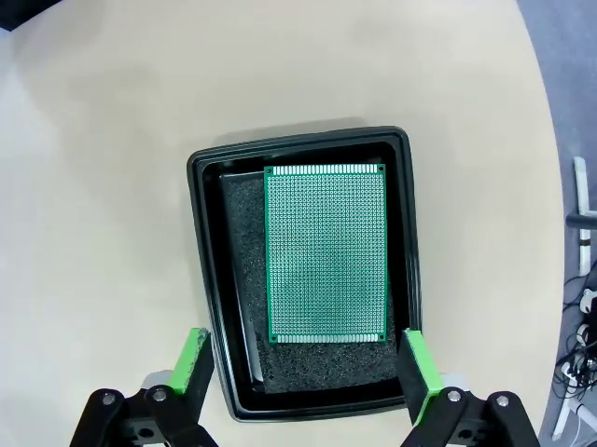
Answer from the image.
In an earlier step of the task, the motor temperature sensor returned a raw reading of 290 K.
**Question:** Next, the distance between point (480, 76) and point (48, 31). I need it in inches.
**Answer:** 16.1 inches

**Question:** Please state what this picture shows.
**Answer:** The picture shows a green perforated circuit board resting on dark foam inside a black tray, with two gripper fingers at the lower edge of the view.

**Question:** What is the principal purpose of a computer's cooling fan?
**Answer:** A cooling fan moves air through the computer to carry heat away from its components.

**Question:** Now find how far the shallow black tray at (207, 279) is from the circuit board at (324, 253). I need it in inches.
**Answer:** 3.1 inches

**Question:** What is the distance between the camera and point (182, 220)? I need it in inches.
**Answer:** 9.5 inches

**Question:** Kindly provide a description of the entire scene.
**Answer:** A black tray containing dark foam and a green perforated board sits on a pale tabletop with a curved edge. Two black gripper fingers with bright green strips extend from the bottom of the view. To the right, beyond the table, a bluish-grey floor, white tubular parts and tangled dark cables are visible.

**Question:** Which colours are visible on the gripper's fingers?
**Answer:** Black and bright green

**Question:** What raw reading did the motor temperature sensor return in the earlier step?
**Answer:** The motor temperature sensor returned a raw reading of 290 K.

